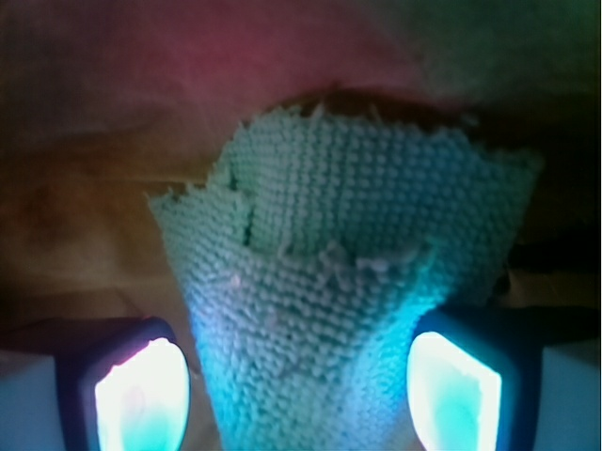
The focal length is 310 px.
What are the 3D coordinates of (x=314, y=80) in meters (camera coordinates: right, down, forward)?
(0.007, -0.037, 0.076)

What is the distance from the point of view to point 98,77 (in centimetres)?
7.8

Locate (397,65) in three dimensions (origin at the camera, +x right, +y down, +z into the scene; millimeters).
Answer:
(27, -40, 74)

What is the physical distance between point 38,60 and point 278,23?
63 millimetres

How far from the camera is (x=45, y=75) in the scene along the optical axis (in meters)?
0.08

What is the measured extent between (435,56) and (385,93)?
15mm

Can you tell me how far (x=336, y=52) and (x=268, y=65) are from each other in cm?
1.7

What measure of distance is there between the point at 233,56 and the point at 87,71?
0.128 feet

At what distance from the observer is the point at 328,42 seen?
7.1cm

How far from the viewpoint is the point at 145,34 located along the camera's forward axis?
0.07 metres

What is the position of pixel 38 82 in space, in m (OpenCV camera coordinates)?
(-0.067, -0.040, 0.077)

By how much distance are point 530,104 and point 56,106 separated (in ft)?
0.42

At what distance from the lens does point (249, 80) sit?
7.9 cm

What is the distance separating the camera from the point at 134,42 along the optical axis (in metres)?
0.07

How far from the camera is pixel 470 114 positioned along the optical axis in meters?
0.07

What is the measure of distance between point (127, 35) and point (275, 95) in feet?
0.13

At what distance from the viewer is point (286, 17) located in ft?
0.22

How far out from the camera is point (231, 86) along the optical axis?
8.0cm
